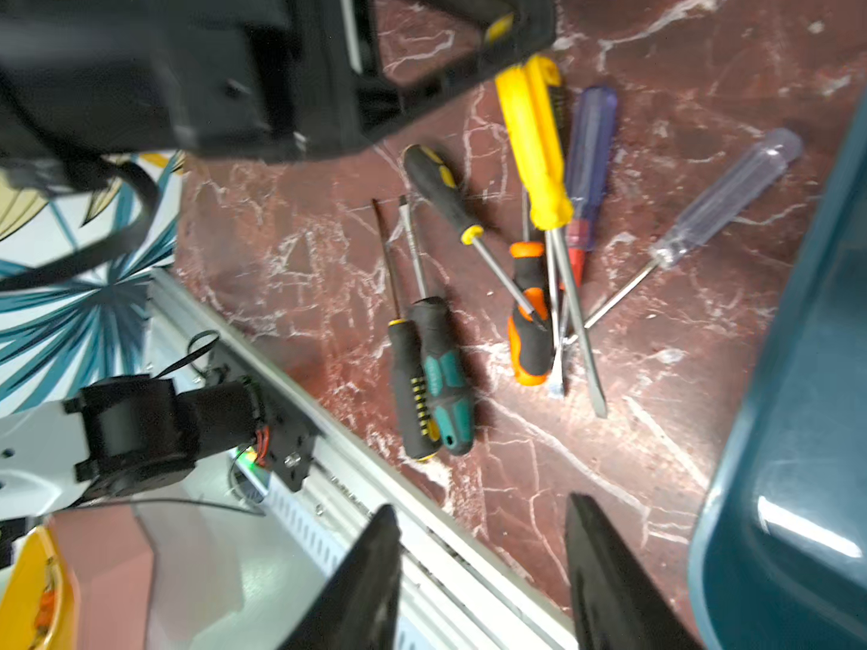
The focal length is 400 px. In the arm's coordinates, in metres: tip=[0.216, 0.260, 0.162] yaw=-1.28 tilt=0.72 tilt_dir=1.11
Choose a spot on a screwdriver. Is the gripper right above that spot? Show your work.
Screwdriver: at (407, 377)
Where the gripper would land: (632, 385)
Gap right in the picture ≈ -0.150 m
Gap up in the picture ≈ -0.009 m
Picture right, in the arm's axes = (cos(yaw), sin(yaw)) = (cos(-1.28), sin(-1.28)) = (0.287, -0.958)
Picture up, in the arm's axes = (-sin(yaw), cos(yaw)) = (0.958, 0.287)
Move = gap right × picture right + gap up × picture up = -0.150 × (0.287, -0.958) + (-0.009) × (0.958, 0.287) = (-0.052, 0.141) m
Goal = tip + move = (0.216, 0.260) + (-0.052, 0.141) = (0.164, 0.401) m
Length of the move = √((-0.052)² + 0.141²) = 0.150 m
Lined up (within 0.02 m)? 0.150 ≥ 0.02, so no
